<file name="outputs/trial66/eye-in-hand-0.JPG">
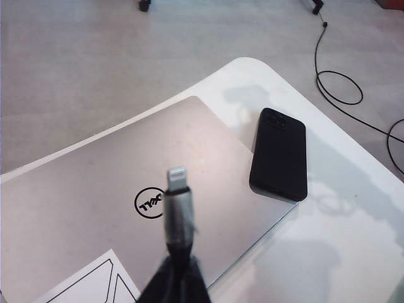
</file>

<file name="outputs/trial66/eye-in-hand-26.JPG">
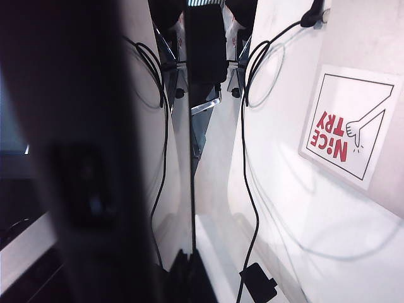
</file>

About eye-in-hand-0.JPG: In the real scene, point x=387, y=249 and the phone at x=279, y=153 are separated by 0.196 m, point to point.
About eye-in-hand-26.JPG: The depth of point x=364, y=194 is 0.233 m.
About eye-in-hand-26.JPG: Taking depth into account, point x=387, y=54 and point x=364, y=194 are 0.109 m apart.
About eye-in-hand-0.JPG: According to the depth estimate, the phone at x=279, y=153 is 0.424 m from the camera.
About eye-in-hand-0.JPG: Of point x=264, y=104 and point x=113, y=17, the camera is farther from point x=113, y=17.
